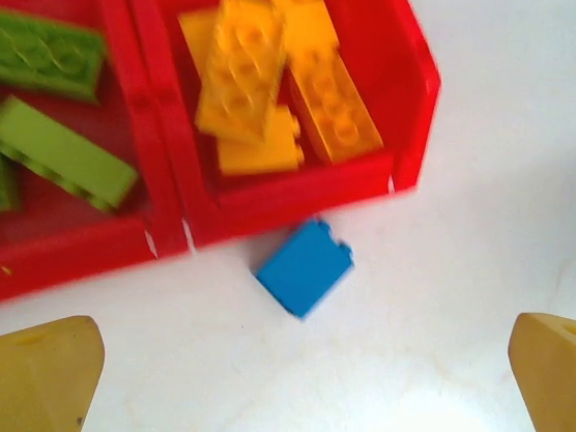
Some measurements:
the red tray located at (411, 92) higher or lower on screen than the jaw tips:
higher
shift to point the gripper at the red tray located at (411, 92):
right: 5.0 centimetres / up: 2.9 centimetres
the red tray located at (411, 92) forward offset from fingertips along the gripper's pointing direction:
11.9 centimetres
